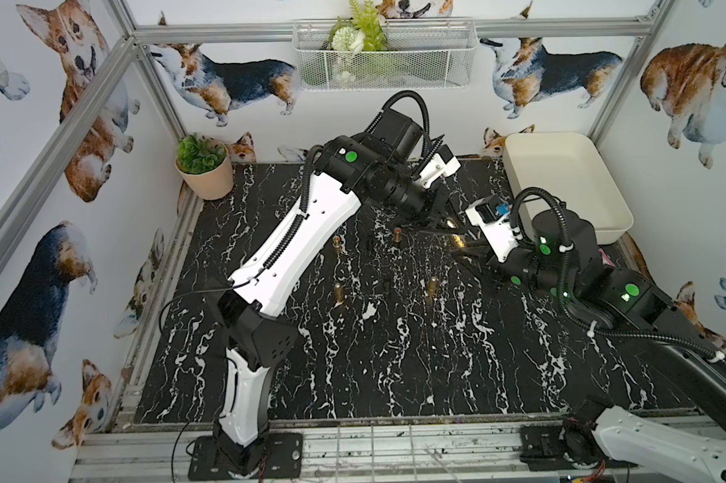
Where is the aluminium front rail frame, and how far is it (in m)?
(427, 453), 0.762 m
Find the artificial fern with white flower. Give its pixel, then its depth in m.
(362, 30), 0.832 m
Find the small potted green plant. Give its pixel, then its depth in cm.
(205, 164), 105.2 cm
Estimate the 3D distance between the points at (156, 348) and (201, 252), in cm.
24.4
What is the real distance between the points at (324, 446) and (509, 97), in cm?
93.6
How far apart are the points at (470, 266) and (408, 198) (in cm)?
16.1
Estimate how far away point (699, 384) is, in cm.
44.0
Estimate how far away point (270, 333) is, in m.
0.486
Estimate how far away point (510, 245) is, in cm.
60.6
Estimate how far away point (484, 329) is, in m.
0.910
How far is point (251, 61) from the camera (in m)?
1.013
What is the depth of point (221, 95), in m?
1.087
